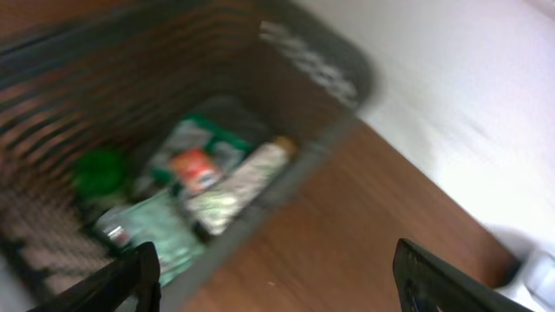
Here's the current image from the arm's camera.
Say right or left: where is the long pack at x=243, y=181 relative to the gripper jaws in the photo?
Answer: Left
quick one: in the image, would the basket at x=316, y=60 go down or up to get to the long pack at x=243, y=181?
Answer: Down
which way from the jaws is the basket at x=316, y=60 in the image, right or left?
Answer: Right
